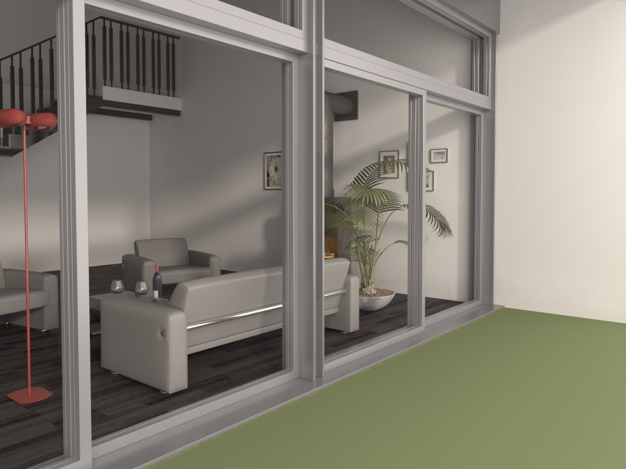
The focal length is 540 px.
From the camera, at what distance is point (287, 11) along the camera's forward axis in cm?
363

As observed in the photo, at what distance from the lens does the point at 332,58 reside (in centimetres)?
380

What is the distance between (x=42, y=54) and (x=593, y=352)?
388 inches

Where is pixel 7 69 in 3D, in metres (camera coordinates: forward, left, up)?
(9.37, 5.28, 2.50)

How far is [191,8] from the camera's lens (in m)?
2.85

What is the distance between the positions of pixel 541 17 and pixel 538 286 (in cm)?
288

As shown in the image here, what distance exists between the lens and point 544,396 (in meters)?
3.43

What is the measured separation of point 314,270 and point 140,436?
1.45 meters

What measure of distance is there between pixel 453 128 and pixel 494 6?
139cm

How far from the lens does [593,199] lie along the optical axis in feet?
18.1

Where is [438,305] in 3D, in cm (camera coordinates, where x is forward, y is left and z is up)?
(624, -145, -106)

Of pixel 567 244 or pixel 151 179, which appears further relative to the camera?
pixel 151 179

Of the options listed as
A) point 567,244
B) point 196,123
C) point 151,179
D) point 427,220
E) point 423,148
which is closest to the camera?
point 423,148

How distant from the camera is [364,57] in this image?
4.11 m

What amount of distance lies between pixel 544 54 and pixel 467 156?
1346 millimetres

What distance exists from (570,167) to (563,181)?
0.16 m

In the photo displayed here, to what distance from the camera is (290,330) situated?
3695 mm

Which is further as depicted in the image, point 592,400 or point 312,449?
point 592,400

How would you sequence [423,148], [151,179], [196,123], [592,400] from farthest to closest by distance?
[151,179] → [196,123] → [423,148] → [592,400]

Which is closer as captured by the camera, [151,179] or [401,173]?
[401,173]

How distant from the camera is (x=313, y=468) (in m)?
2.53

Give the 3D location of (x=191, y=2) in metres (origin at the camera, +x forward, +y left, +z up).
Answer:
(2.85, 0.64, 1.12)

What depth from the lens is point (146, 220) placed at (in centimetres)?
1041
